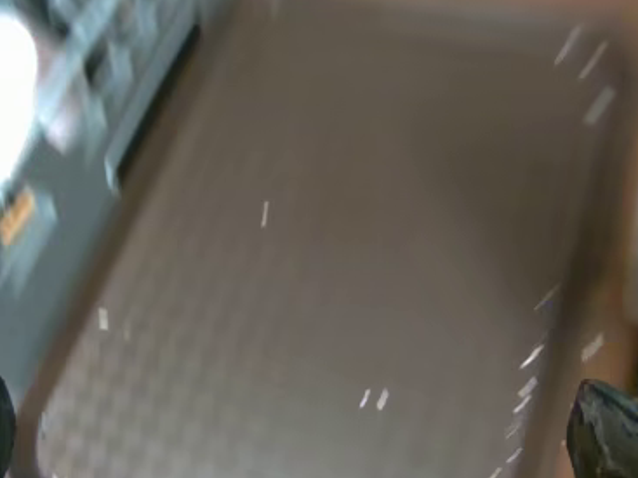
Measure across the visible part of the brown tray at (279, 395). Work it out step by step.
Actual span ≈ 28.4 cm
Edges: (112, 227), (550, 329)
Span in pixels = √((550 − 112)² + (329 − 227)²) = 450 px
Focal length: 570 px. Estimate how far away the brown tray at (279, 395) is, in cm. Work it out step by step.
Distance from the camera = focal length × actual span / span in pixels = 570 × 28.4 / 450 = 36.0 cm
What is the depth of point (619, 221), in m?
0.314
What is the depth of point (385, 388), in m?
0.315
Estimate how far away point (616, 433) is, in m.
0.083
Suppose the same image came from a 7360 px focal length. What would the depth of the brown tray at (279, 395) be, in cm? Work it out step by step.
Distance from the camera = focal length × actual span / span in pixels = 7360 × 28.4 / 450 = 464.5 cm
